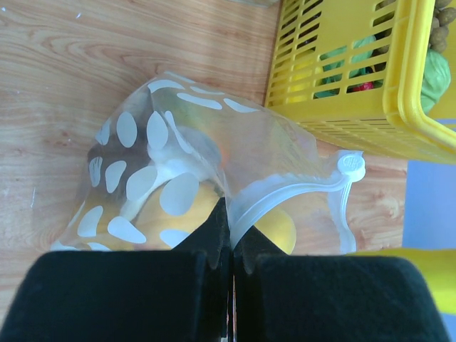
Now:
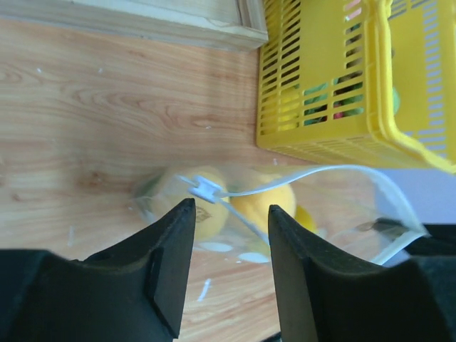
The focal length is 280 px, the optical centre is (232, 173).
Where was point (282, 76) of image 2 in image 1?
[299, 36]
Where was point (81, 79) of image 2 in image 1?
[54, 24]
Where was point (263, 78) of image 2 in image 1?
[281, 39]
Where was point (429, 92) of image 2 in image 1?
out of view
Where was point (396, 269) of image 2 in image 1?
on the gripper
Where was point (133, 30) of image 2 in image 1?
out of view
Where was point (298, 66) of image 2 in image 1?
[318, 24]
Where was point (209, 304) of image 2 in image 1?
hidden
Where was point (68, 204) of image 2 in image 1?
[31, 163]
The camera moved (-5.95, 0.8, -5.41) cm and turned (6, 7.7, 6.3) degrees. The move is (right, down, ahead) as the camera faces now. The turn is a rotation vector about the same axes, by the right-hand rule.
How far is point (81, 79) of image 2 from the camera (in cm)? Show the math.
In image 1: (54, 24)
Lens distortion: small
Corrected for the turn = (54, 24) rotated by (-6, -7.7, -6.3) degrees = (-9, 70)
Disparity in x = -9 − 81 = -90 px
Pixels from centre = -9 − 232 = -241 px
Depth = (focal length × move right − pixels from centre × move ahead) ÷ disparity = (280 × (-5.95) − (-241) × (-5.41)) ÷ (-90) = (-1666 − 1303.81) ÷ (-90) = -2969.81 ÷ (-90) = 33.0 cm
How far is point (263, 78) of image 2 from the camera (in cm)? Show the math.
In image 1: (281, 39)
Lens distortion: small
Corrected for the turn = (281, 39) rotated by (-6, -7.7, -6.3) degrees = (229, 72)
Disparity in x = 229 − 263 = -34 px
Pixels from centre = 229 − 232 = -3 px
Depth = (focal length × move right − pixels from centre × move ahead) ÷ disparity = (280 × (-5.95) − (-3) × (-5.41)) ÷ (-34) = (-1666 − 16.23) ÷ (-34) = -1682.23 ÷ (-34) = 49.5 cm
